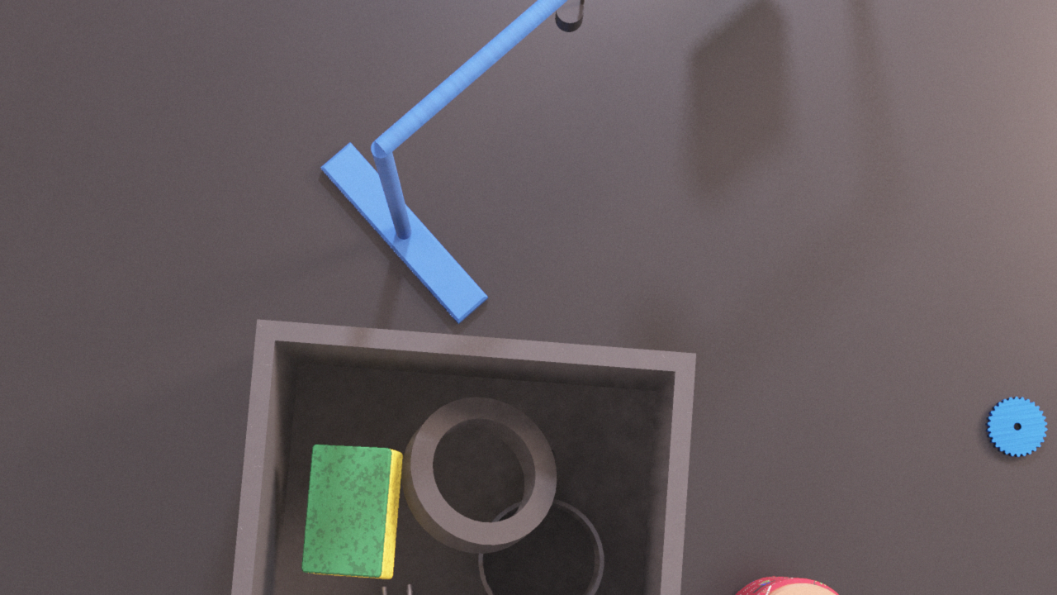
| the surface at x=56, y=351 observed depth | 1.55 metres |
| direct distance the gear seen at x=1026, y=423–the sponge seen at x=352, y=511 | 0.52 metres |
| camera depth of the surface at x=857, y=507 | 1.54 metres |
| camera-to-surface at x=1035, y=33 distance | 1.59 metres |
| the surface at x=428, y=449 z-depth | 1.42 metres |
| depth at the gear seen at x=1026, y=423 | 1.55 metres |
